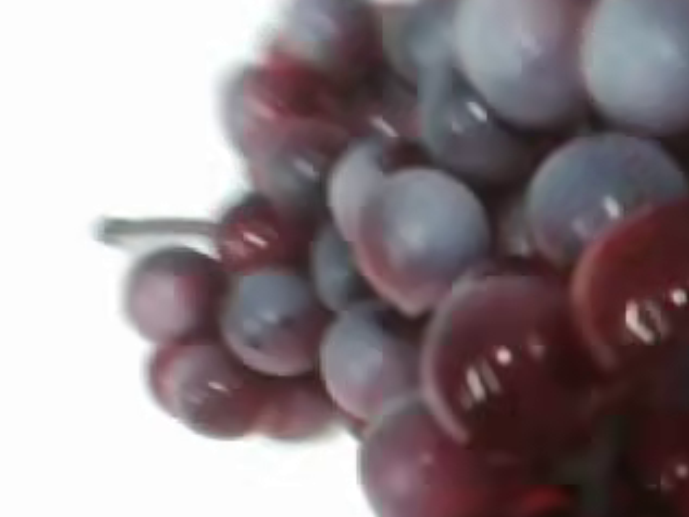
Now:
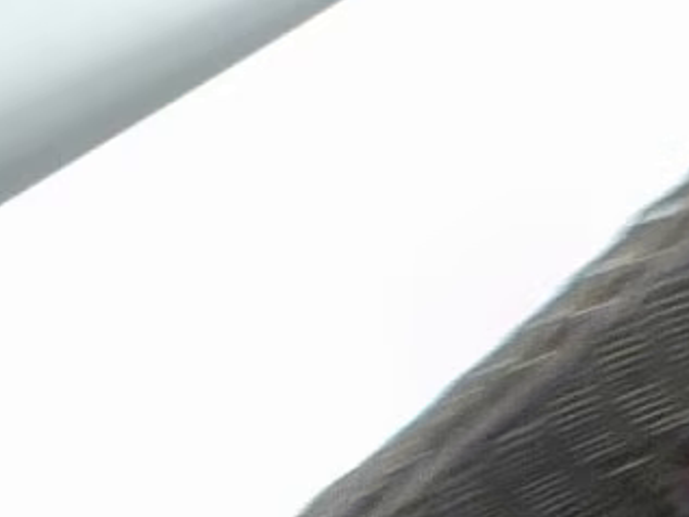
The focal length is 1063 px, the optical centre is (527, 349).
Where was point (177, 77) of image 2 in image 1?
out of view
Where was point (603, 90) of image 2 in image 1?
out of view
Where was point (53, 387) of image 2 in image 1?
out of view
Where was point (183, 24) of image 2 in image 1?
out of view
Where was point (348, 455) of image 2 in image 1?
out of view
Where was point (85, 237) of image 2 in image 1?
out of view
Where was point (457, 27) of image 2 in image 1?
out of view
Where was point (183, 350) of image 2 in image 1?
out of view
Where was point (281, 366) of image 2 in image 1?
out of view
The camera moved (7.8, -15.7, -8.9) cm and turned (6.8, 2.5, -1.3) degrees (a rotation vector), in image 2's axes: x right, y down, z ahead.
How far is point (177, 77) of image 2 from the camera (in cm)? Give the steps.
Match in image 1: out of view, so can't triangulate
Depth by eye ~ 40.5 cm
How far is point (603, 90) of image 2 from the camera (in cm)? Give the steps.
Match in image 1: out of view, so can't triangulate
Depth by eye ~ 37.5 cm
